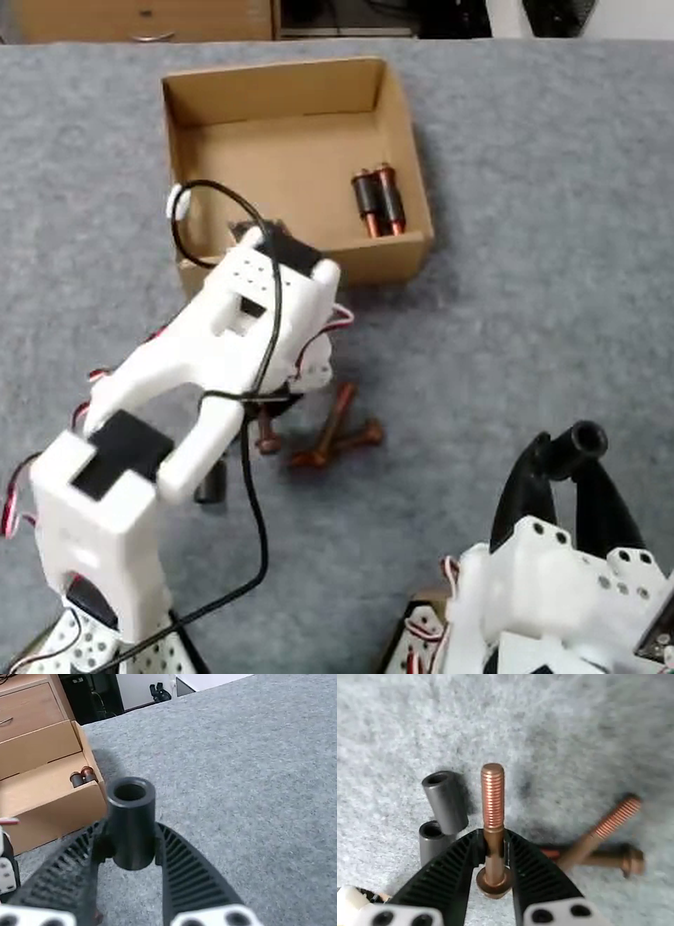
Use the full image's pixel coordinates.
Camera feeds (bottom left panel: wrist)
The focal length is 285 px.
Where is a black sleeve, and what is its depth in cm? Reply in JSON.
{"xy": [131, 819], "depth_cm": 11.3}
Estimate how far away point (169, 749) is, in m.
0.481
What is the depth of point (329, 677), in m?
0.540
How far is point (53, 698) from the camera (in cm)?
116.8
